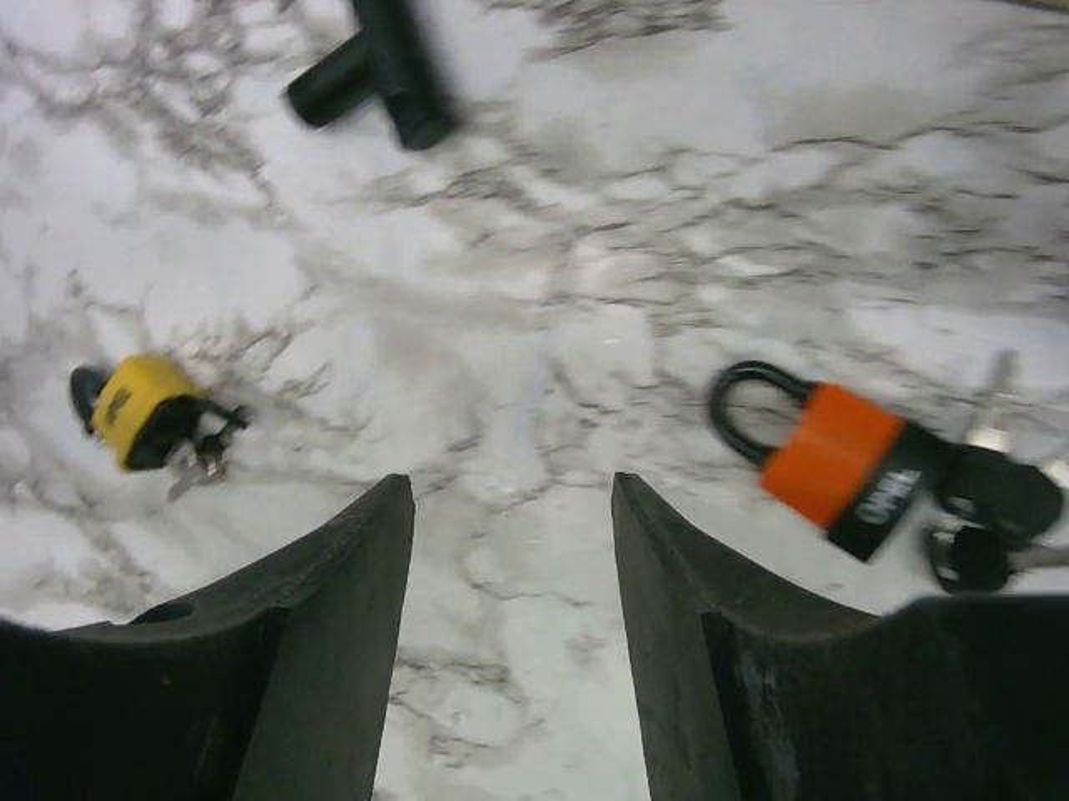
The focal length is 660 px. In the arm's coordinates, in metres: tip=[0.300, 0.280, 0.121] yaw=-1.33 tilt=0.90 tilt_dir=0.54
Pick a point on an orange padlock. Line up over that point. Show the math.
Orange padlock: at (852, 468)
Spot straight below the gripper: (622, 447)
Error right in the image ≈ 0.077 m
Error up in the image ≈ -0.004 m
Image right, in the arm's axes = (cos(yaw), sin(yaw)) = (cos(-1.33), sin(-1.33)) = (0.238, -0.971)
Image up, in the arm's axes = (-sin(yaw), cos(yaw)) = (0.971, 0.238)
Move = error right * image right + error up * image up = 0.077 * (0.238, -0.971) + (-0.004) * (0.971, 0.238) = (0.014, -0.076) m
New position = tip + move = (0.300, 0.280) + (0.014, -0.076) = (0.314, 0.204) m
Length of the move = sqrt(0.014^2 + (-0.076)^2) = 0.077 m
Lined up before moving (within 0.02 m)? 0.077 >= 0.02, so no
